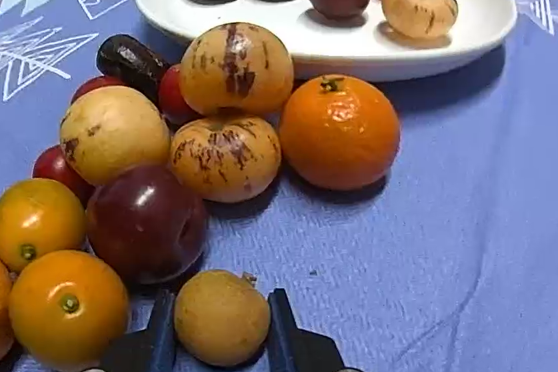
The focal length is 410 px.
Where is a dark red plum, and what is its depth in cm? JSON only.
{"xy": [147, 222], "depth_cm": 11.7}
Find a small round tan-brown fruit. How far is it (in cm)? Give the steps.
Pixel: (223, 325)
Opposite edges: (211, 366), (230, 272)
Apparent size = sqrt((230 - 211)**2 + (366 - 272)**2) = 96 px
Physical size ~ 2.7 cm
Distance = focal length * physical size / apparent size = 410 * 2.7 / 96 = 11.5 cm
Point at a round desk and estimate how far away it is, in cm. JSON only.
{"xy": [526, 231], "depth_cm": 12.9}
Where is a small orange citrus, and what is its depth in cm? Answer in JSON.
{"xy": [67, 309], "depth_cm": 9.9}
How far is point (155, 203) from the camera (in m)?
0.119
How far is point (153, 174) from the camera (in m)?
0.125
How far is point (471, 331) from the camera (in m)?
0.110
